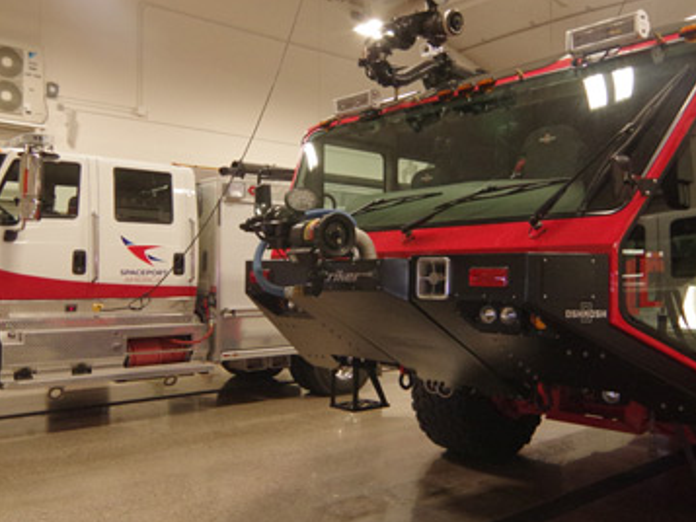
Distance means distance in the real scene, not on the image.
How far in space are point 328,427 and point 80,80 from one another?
6969 mm

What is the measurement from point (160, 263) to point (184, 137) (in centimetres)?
545

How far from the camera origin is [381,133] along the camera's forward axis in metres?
3.85

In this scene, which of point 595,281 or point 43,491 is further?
point 43,491

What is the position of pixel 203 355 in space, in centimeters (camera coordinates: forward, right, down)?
(630, -134, 87)

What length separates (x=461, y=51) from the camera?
49.5 feet

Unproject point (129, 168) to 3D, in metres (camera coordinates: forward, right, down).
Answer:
(5.97, -1.95, -0.83)

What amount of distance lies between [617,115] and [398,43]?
4.29 ft

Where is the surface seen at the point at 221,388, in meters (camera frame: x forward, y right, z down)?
(7.61, -1.42, 1.41)

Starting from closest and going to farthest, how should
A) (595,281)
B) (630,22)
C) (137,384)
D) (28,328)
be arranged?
(595,281), (630,22), (28,328), (137,384)

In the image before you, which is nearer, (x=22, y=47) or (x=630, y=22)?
(x=630, y=22)

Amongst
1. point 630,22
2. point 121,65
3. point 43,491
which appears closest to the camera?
point 630,22

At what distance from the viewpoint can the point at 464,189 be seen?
124 inches

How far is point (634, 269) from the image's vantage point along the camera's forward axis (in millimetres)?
2413

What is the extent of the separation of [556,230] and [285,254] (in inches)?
54.0

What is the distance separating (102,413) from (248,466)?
236 cm

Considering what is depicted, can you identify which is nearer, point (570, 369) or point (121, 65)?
point (570, 369)

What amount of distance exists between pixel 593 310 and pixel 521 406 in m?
1.52

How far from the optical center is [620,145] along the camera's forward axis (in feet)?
8.23

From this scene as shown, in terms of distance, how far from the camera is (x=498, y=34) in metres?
14.1

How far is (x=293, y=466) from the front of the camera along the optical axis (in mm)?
4545

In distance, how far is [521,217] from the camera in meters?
2.63

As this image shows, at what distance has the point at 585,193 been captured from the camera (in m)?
2.49
